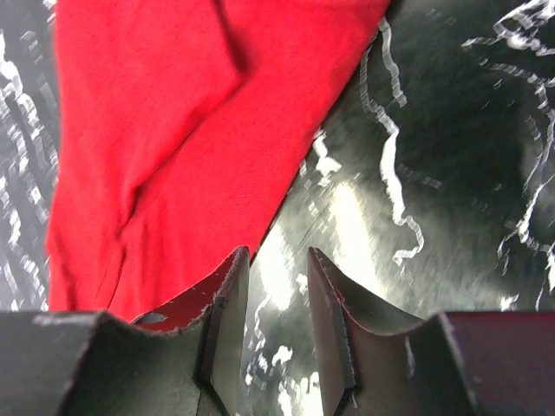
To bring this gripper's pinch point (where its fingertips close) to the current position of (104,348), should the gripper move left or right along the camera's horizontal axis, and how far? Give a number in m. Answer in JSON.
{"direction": "left", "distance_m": 0.017}

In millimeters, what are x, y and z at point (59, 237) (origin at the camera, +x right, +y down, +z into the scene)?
(-235, 27, 357)

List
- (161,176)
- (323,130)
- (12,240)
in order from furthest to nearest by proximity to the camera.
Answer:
(12,240)
(161,176)
(323,130)

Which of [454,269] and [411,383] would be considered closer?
[411,383]

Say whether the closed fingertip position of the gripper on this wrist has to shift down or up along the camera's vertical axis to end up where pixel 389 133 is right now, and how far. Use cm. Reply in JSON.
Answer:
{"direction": "up", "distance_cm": 6.1}

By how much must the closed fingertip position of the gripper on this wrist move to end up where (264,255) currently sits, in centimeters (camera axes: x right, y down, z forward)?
(-1.0, 1.2, 9.8)

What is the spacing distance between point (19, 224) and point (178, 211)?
0.328 meters

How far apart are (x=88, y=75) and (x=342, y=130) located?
8.88 inches

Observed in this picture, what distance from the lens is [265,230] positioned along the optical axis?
239mm

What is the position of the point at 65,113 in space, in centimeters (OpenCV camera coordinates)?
(-19.3, -8.8, 30.1)

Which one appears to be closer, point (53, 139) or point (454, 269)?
point (454, 269)

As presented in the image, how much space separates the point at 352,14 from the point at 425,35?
0.038m

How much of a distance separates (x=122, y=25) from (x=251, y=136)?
13.1cm

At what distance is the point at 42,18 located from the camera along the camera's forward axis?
308 mm

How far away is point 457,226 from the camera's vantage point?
176mm

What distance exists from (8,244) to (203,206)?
0.423 meters

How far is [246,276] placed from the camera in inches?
5.60

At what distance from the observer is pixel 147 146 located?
0.858ft

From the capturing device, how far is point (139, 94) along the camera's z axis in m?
0.252

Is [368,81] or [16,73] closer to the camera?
[368,81]

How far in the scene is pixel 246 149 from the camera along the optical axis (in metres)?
0.225

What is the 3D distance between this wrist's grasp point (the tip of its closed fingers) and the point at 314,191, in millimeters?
75

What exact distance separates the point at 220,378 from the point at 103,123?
0.269 m

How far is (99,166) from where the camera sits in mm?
299

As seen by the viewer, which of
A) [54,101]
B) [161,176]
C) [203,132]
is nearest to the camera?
[203,132]

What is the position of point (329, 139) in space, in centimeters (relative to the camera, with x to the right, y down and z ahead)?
(2.9, -4.2, 19.8)

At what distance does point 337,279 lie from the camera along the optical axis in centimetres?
10.6
